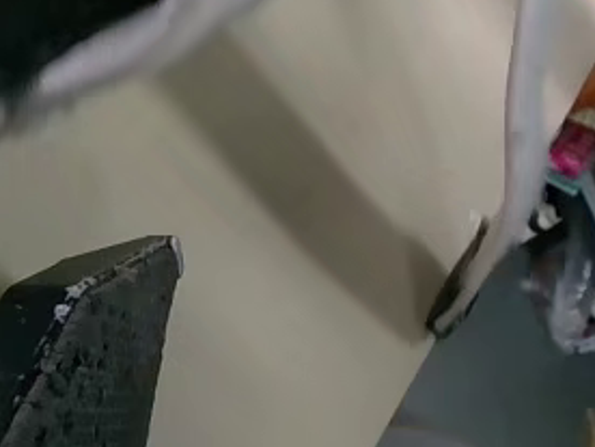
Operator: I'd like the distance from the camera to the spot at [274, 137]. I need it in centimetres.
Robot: The spot at [274, 137] sits 14.8 cm from the camera.
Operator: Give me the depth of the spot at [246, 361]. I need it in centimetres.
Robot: The camera sees the spot at [246, 361] at a depth of 12.4 cm.
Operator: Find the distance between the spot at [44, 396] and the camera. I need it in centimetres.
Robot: The spot at [44, 396] lies at roughly 6.8 cm from the camera.
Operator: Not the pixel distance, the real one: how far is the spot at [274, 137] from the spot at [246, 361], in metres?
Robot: Between the spot at [274, 137] and the spot at [246, 361], the distance is 0.042 m.
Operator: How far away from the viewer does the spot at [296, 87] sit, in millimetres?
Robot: Along the camera's viewing axis, the spot at [296, 87] is 156 mm out.
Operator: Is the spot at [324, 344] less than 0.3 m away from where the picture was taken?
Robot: Yes.
